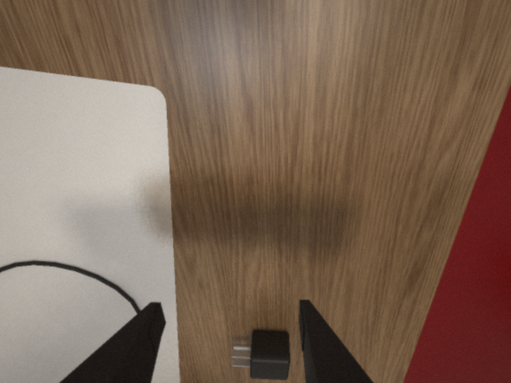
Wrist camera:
1. How far into the scene is the plug, counting from the camera?
262 mm.
2. Find the distance between the point at column 369, row 265 and the camera.
242 mm.
3. What's the spacing between the jaw tips and the point at column 385, row 249?
143 mm.
4. Left of the end effector or right of it, where's the point at column 369, row 265?
Right.
